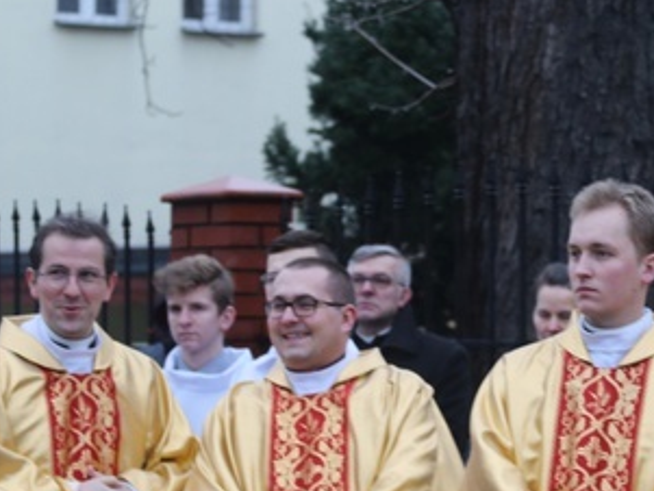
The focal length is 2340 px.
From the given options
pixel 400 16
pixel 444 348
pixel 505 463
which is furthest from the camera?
pixel 400 16

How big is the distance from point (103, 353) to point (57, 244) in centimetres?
36

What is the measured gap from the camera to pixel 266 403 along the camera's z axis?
6527mm

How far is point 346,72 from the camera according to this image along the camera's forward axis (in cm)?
1447

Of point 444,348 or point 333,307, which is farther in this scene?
point 444,348

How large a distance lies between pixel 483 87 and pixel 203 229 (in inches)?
57.4

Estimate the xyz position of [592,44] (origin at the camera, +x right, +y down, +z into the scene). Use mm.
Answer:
(984, -747, 8687)

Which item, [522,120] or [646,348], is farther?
[522,120]

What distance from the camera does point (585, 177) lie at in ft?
28.5

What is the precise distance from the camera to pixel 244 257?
957 centimetres

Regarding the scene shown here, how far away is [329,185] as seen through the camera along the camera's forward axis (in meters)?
14.4

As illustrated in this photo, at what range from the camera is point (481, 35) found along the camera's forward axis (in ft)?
29.2

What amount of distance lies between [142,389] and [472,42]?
8.64ft

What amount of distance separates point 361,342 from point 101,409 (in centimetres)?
156

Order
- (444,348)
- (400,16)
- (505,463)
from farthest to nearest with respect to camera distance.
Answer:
(400,16), (444,348), (505,463)

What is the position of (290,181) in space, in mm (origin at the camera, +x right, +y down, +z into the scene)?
(-231, -403, 14804)

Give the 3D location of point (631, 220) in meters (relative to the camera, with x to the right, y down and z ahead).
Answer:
(0.77, -0.06, 5.92)

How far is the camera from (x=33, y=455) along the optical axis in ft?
22.1

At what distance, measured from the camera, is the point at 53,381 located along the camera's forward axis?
679 cm

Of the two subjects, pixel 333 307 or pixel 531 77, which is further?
pixel 531 77

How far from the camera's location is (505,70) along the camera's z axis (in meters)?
8.83

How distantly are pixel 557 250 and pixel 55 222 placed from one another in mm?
2234

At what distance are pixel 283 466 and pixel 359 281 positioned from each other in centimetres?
171
